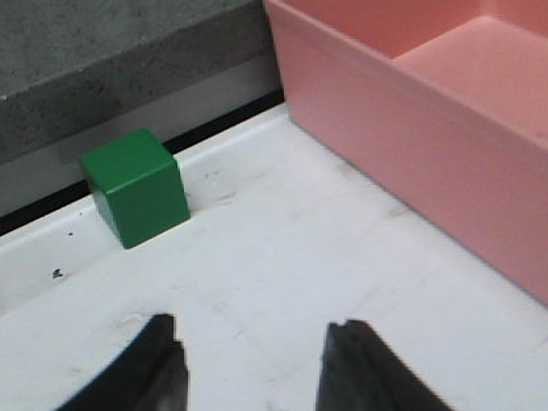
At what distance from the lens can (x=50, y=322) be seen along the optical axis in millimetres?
373

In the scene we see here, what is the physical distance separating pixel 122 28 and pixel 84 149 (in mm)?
85

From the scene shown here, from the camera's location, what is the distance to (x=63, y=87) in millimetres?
402

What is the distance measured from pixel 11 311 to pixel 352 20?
315mm

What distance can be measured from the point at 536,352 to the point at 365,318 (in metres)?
0.086

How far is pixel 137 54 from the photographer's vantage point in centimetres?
41.9

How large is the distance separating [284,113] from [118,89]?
0.442ft

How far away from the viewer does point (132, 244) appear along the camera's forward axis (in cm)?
41.0

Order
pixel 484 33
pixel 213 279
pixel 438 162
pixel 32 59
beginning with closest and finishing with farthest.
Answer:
pixel 438 162
pixel 213 279
pixel 32 59
pixel 484 33

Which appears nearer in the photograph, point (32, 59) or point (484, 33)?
point (32, 59)

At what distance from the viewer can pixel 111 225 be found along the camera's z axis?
0.413 m

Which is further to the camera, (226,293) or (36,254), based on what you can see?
(36,254)

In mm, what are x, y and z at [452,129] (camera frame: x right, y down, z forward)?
(91, -39, 332)

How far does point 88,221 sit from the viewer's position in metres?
0.434

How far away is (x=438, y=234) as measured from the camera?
0.389 metres

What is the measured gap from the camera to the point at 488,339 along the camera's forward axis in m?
0.333

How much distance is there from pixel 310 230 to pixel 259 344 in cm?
8.9

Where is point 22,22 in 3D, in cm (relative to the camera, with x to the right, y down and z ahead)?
(-17.8, -12.9, 45.8)

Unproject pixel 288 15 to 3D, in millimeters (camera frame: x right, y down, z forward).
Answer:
(9, -121, 414)

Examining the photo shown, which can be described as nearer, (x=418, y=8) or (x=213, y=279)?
(x=213, y=279)

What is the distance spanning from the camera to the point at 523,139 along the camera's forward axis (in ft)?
0.962

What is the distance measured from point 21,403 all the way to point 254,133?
24.9 centimetres

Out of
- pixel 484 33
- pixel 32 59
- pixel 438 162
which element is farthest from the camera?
pixel 484 33
